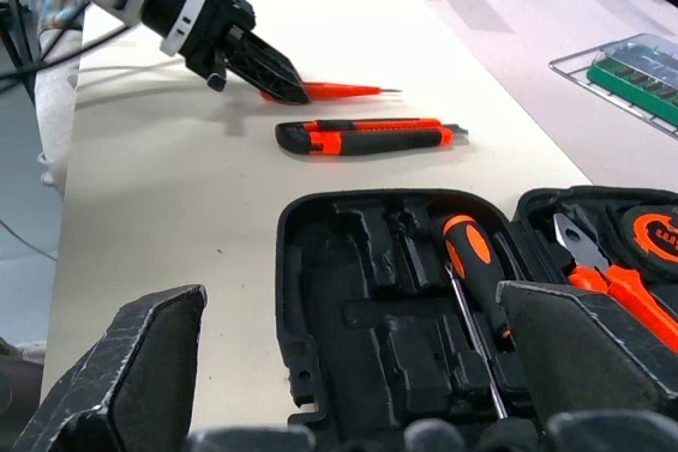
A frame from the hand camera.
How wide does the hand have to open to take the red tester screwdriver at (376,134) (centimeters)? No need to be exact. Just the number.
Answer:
3
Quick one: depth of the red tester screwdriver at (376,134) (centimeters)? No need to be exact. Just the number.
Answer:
36
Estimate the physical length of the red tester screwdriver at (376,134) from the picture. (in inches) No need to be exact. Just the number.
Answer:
6
